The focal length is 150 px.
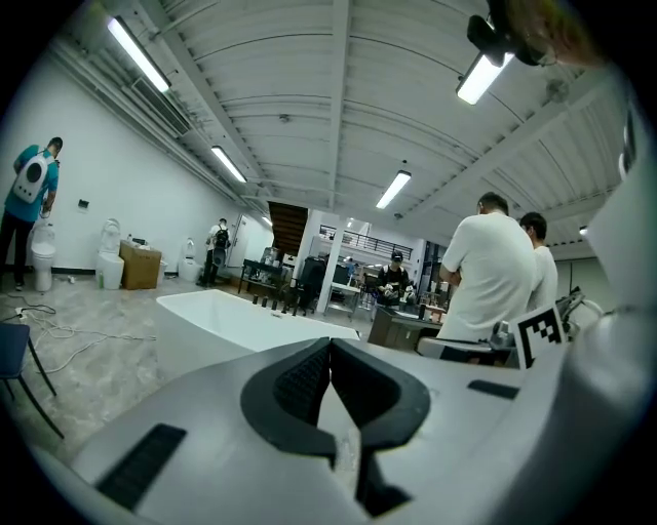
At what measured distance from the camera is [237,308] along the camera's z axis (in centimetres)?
136.2

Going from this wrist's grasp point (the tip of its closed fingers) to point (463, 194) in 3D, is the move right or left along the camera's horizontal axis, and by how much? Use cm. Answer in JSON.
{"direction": "right", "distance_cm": 242.2}

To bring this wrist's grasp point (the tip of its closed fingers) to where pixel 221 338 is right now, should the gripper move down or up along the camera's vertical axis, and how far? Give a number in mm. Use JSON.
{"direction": "down", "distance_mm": 381}

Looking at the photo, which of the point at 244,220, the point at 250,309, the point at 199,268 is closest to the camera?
the point at 250,309

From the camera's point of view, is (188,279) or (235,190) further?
(235,190)

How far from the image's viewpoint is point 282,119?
5.425ft

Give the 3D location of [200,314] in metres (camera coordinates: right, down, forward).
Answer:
(-1.190, 0.498, 1.177)

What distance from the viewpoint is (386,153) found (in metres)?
1.950

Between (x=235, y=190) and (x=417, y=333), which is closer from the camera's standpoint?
(x=417, y=333)

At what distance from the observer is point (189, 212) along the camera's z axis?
303.2cm

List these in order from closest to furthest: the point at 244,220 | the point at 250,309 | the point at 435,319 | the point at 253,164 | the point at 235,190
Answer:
the point at 250,309, the point at 435,319, the point at 253,164, the point at 235,190, the point at 244,220

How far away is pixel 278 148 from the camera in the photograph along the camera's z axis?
2346 mm

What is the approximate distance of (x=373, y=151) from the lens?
1.995 metres

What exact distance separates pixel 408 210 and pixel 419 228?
1011 millimetres

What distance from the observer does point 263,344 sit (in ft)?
4.321

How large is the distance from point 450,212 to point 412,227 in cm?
130.8

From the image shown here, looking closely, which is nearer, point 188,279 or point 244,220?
point 188,279

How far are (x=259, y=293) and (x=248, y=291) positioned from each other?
0.998 ft

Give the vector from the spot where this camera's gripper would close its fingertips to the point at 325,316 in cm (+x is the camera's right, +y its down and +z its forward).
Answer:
(-5.3, 128.0, 352.1)

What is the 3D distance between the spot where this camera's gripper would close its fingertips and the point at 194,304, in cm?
159.8

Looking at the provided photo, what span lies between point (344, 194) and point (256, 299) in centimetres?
270.1

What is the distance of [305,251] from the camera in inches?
180.35

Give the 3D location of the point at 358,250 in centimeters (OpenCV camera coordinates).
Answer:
(118.4, -40.8, 585.4)

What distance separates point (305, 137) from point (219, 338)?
269.4cm

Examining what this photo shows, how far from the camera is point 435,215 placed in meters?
3.216

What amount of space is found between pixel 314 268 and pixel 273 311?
8.374 feet

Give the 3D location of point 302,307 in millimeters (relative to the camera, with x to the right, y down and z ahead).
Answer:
(-619, 1117, 3663)
